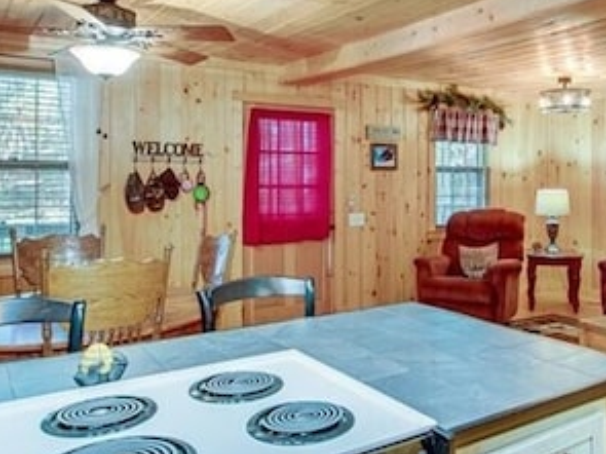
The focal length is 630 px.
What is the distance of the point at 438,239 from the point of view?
20.5 ft

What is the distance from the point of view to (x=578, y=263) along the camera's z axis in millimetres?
6070

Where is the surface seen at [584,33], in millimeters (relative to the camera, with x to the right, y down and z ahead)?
(1740, -1194, 3576)

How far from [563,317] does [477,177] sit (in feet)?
5.66

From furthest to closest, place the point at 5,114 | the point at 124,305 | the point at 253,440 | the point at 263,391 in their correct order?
1. the point at 5,114
2. the point at 124,305
3. the point at 263,391
4. the point at 253,440

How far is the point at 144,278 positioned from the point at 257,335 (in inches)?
32.4

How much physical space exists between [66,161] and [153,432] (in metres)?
3.63

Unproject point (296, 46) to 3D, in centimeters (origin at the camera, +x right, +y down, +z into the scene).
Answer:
(-3, -126, 435)

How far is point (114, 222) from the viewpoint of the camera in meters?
4.78

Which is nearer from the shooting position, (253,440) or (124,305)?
(253,440)

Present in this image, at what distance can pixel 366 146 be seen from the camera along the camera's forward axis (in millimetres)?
5755

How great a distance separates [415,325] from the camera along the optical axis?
2.06m

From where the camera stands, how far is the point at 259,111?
5.19 meters

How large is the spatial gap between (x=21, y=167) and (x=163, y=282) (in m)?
2.20

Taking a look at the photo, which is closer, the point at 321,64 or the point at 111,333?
the point at 111,333

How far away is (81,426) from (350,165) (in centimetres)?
450

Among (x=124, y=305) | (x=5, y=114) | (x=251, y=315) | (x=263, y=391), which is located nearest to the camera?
(x=263, y=391)

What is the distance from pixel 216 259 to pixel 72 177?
4.35ft

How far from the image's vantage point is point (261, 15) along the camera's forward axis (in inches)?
140

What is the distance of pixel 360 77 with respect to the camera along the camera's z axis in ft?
18.2

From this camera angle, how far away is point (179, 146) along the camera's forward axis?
4.95m

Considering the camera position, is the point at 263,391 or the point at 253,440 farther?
the point at 263,391

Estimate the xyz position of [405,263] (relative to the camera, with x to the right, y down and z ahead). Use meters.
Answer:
(1.01, 0.35, 6.06)
